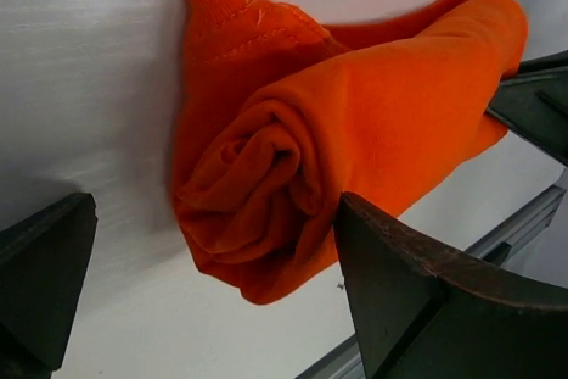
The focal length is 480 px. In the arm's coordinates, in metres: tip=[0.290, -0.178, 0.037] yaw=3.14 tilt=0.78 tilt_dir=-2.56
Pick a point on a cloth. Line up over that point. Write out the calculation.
Cloth: at (304, 111)
Spot straight below the gripper: (210, 192)
Gap right in the image ≈ 0.022 m
Gap up in the image ≈ 0.027 m
Image right, in the arm's axes = (cos(yaw), sin(yaw)) = (cos(3.14), sin(3.14)) = (-1.000, 0.002)
Image up, in the arm's axes = (-sin(yaw), cos(yaw)) = (-0.002, -1.000)
Move = gap right × image right + gap up × image up = 0.022 × (-1.000, 0.002) + 0.027 × (-0.002, -1.000) = (-0.022, -0.027) m
Goal = tip + move = (0.290, -0.178) + (-0.022, -0.027) = (0.268, -0.205) m
Distance to move = √((-0.022)² + (-0.027)²) = 0.035 m
Lined up already (within 0.02 m)? 0.035 ≥ 0.02, so no
